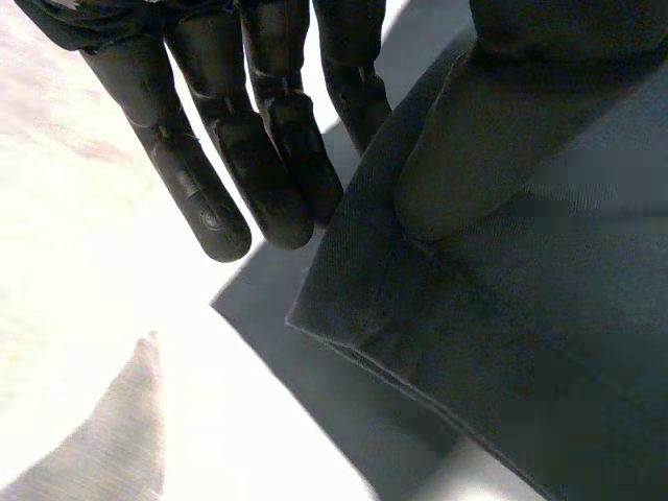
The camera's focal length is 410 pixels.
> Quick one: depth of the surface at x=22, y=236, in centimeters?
54.8
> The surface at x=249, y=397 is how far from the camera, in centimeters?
28.7
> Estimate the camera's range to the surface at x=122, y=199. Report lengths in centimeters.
62.8
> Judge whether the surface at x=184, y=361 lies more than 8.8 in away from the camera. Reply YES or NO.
YES
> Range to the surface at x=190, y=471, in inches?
11.3
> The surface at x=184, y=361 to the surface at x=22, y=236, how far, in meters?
0.366
